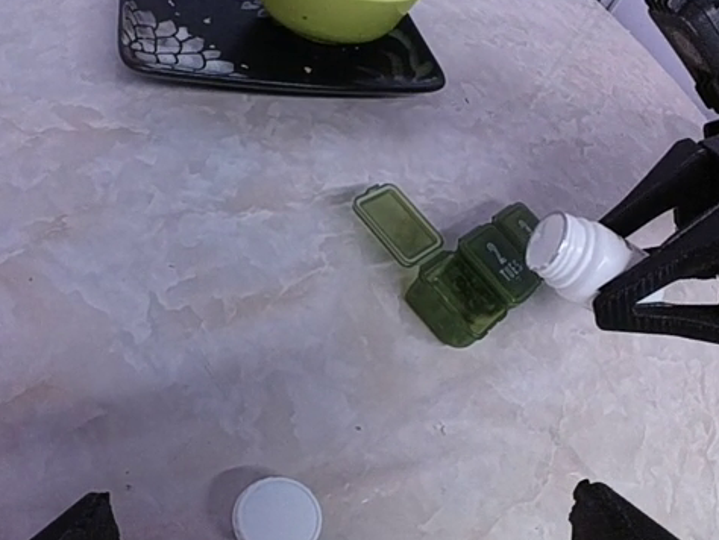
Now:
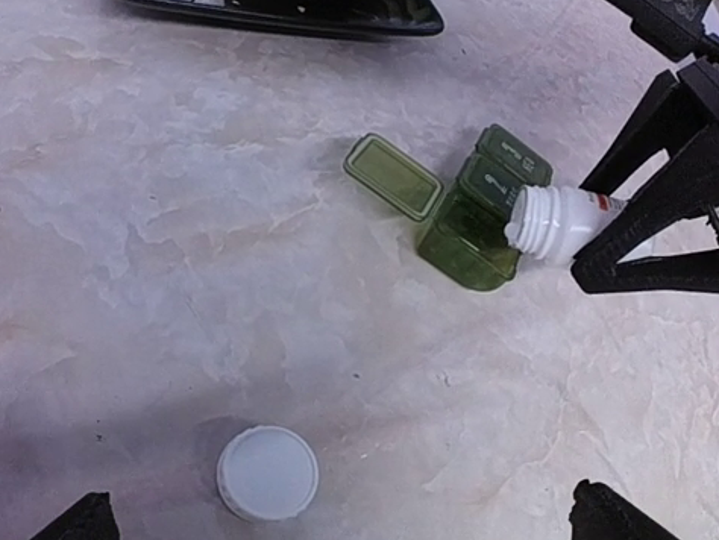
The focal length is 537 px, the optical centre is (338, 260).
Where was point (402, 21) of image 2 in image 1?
[405, 79]
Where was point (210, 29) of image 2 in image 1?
[220, 94]
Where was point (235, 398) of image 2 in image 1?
[249, 450]
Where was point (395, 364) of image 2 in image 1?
[394, 417]
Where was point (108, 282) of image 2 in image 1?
[133, 347]
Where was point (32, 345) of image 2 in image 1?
[66, 404]
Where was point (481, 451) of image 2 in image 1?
[474, 494]
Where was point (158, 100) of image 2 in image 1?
[174, 169]
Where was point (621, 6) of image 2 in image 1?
moved
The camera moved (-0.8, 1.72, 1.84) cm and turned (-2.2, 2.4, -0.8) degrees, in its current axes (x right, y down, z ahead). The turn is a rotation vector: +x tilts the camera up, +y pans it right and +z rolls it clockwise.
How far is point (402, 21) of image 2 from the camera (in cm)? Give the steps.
Match in image 1: (405, 79)
Lens distortion: too large to triangulate
Depth by eye: about 29.2 cm
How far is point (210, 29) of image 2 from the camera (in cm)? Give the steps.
Match in image 1: (220, 94)
Lens distortion: too large to triangulate
Depth by eye: about 26.0 cm
